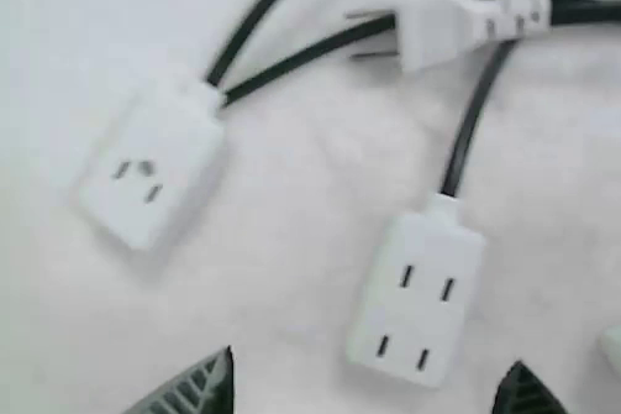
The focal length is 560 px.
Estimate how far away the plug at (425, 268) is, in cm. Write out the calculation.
Actual size ≈ 5.3 cm
Edge pixels: (392, 375), (448, 197)
Size in the image = √((448 - 392)² + (375 - 197)²) = 187 px
Depth = focal length × actual size / size in the image = 560 × 5.3 / 187 = 15.9 cm
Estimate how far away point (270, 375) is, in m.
0.18
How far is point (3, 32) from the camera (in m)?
0.19
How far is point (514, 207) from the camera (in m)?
0.16
